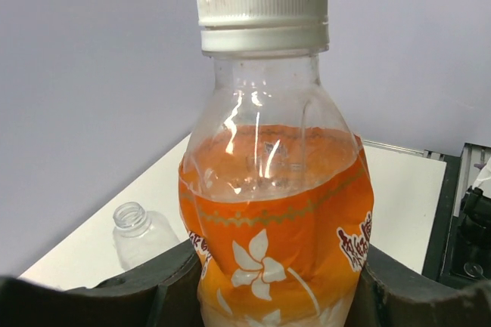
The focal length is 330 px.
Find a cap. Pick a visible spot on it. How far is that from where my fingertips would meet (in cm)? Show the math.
Where the fingertips would meet: pixel (284, 222), depth ≈ 14.9 cm
Cap: pixel (249, 26), depth ≈ 6.3 cm
Ahead = object depth − fingertip depth = 6.3 − 14.9 = -8.6 cm
Right of the fingertips ≈ -0.4 cm
Down from the fingertips ≈ -4.8 cm
Total distance = √(ahead² + right² + down²) = √((-8.6)² + (-0.4)² + (-4.8)²) = 9.9 cm
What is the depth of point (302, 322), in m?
0.074
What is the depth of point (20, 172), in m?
0.594
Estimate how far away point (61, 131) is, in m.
0.641
